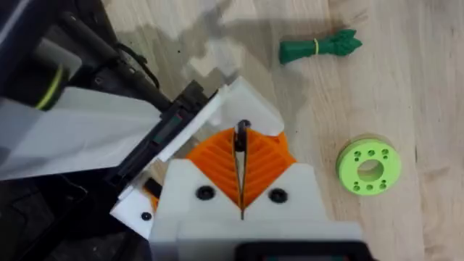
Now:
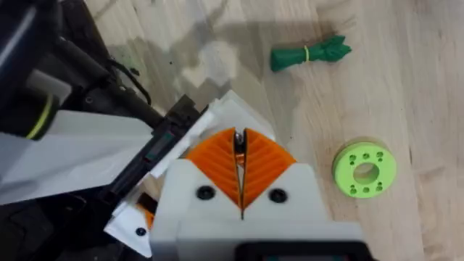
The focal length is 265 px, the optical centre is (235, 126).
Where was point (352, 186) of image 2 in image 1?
[356, 183]
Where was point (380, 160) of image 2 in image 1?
[385, 158]
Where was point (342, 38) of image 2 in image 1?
[353, 31]
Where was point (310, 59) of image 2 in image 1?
[320, 52]
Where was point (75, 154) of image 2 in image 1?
[85, 130]
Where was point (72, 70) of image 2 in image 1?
[83, 49]
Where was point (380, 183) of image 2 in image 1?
[384, 180]
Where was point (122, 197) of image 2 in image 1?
[128, 181]
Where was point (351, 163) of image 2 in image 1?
[356, 160]
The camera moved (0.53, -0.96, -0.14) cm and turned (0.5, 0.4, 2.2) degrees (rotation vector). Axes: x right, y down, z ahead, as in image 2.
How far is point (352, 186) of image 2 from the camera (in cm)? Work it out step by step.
Match in image 1: (356, 183)
Lens distortion: small
Without the rotation = (356, 183) rotated by (-0.5, -0.4, -2.2) degrees = (356, 181)
Shift in y = 181 - 186 = -5 px, too small to triangulate
Depth ≈ 40.3 cm
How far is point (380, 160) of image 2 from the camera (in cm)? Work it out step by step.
Match in image 1: (385, 158)
Lens distortion: small
Without the rotation = (385, 158) rotated by (-0.5, -0.4, -2.2) degrees = (384, 154)
Shift in y = 154 - 160 = -6 px, too small to triangulate
Depth ≈ 38.9 cm
